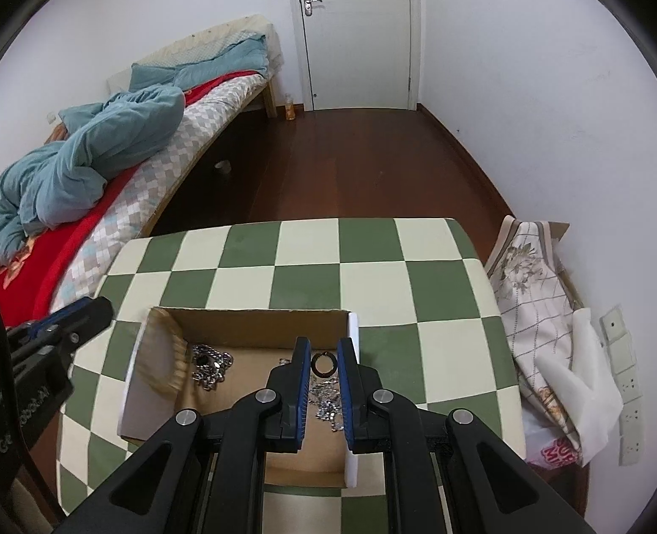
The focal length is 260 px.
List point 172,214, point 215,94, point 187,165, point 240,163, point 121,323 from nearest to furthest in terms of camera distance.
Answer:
point 121,323, point 187,165, point 215,94, point 172,214, point 240,163

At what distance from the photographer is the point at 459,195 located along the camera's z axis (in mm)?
1093

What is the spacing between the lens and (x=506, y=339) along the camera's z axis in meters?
0.224

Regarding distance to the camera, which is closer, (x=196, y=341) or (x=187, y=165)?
(x=196, y=341)

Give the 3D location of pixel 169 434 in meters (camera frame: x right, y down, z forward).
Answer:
(-0.044, 0.046, 0.051)

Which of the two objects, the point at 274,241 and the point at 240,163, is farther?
the point at 240,163

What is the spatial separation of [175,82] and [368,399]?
218.7cm

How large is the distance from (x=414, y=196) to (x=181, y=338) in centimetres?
108.2

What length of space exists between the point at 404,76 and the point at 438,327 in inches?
84.30

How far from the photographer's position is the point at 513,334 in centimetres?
47.3

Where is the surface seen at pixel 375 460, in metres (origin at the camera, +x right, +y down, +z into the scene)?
(0.039, 0.158, 0.168)

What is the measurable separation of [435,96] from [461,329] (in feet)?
6.225

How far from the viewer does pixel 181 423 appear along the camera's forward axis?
0.186 ft

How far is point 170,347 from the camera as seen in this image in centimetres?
21.0

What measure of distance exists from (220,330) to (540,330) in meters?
0.618

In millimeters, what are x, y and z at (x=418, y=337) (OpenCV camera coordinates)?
(87, 67, 235)

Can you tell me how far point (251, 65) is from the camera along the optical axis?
1.254 meters

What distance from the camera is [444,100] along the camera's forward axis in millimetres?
1335

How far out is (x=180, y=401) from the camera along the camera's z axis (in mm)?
201

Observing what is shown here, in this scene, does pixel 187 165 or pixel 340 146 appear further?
pixel 340 146

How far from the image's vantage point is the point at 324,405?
0.201 metres

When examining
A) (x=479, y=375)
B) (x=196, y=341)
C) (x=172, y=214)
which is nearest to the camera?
(x=479, y=375)

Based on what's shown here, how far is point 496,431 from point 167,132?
0.822 meters
